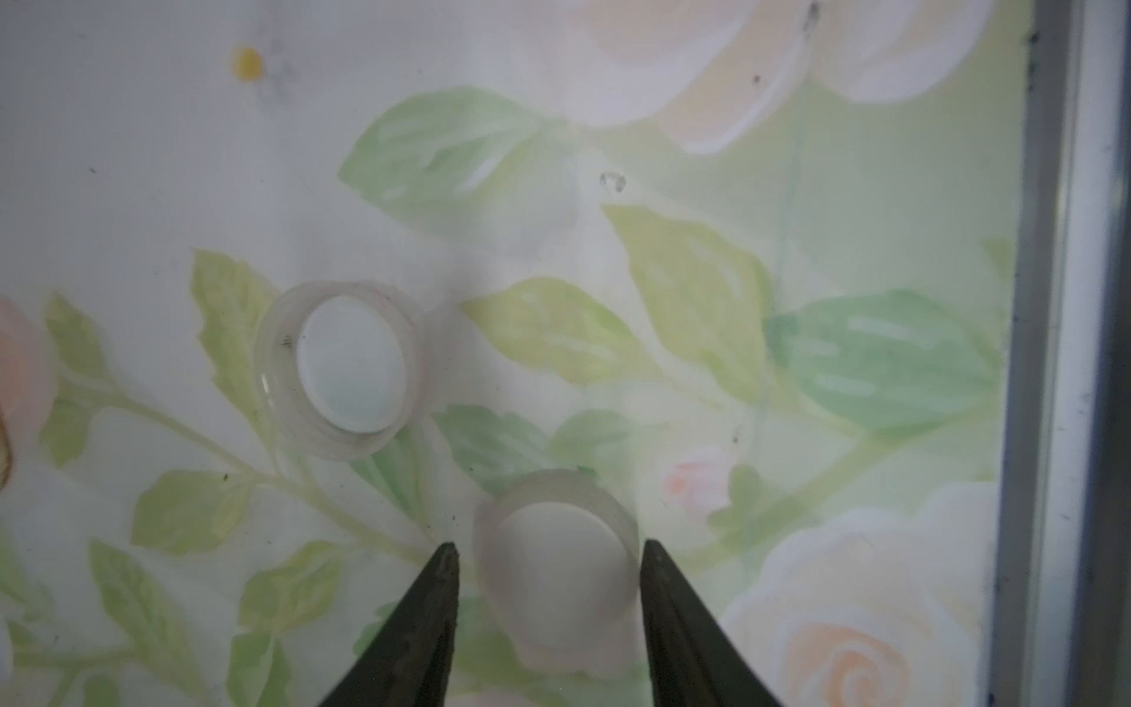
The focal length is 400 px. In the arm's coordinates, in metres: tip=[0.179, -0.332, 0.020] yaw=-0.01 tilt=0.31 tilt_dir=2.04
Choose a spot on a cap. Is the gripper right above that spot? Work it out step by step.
Cap: at (562, 587)
Going straight down, the gripper lands at: (554, 566)
Gap right in the picture: about 0.002 m
Gap up in the picture: about -0.004 m
Picture right, in the arm's axes = (cos(yaw), sin(yaw)) = (cos(-0.01), sin(-0.01)) = (1.000, -0.010)
Picture up, in the arm's axes = (-sin(yaw), cos(yaw)) = (0.010, 1.000)
Move = gap right * picture right + gap up * picture up = 0.002 * (1.000, -0.010) + (-0.004) * (0.010, 1.000) = (0.002, -0.004) m
Target = tip + move = (0.179, -0.332) + (0.002, -0.004) = (0.181, -0.336) m
Distance to move = sqrt(0.002^2 + (-0.004)^2) = 0.004 m
Lined up (within 0.02 m)? 0.004 < 0.02, so yes
